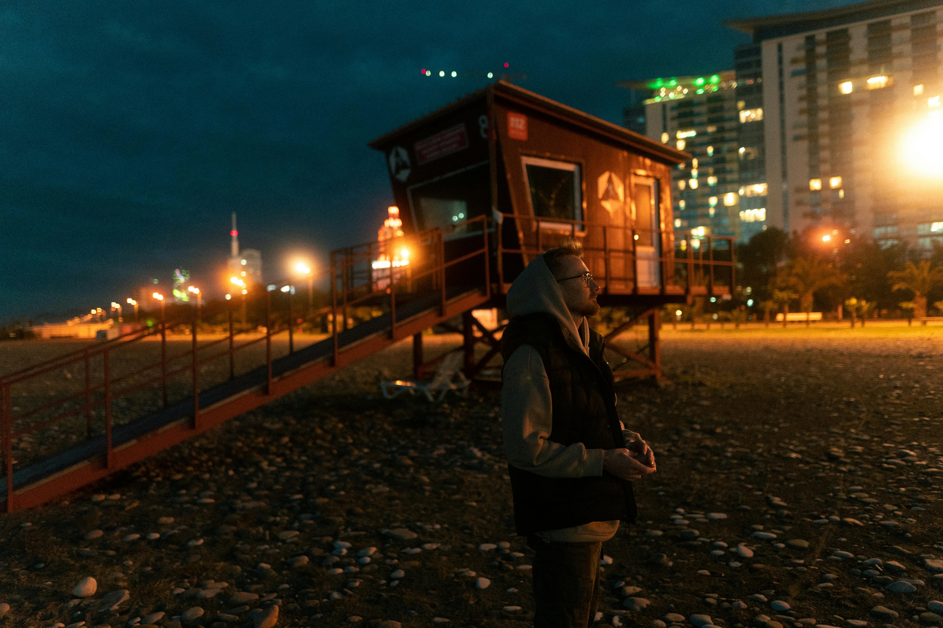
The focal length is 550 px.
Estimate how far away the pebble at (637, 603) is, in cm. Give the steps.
Edge pixels: (622, 602), (649, 605)
Real size ≈ 16.9 cm
Size in the image = √((649 − 622)² + (605 − 602)²) = 27 px
Depth = focal length × real size ÷ size in the image = 550 × 16.9 ÷ 27 = 344.3 cm
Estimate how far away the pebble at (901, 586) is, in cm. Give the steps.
Edge pixels: (885, 587), (916, 590)
Real size ≈ 19.9 cm
Size in the image = √((916 − 885)² + (590 − 587)²) = 31 px
Depth = focal length × real size ÷ size in the image = 550 × 19.9 ÷ 31 = 353.1 cm
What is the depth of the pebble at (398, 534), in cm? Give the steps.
Edge pixels: (380, 532), (416, 534)
Real size ≈ 31.1 cm
Size in the image = √((416 − 380)² + (534 − 532)²) = 36 px
Depth = focal length × real size ÷ size in the image = 550 × 31.1 ÷ 36 = 475.1 cm
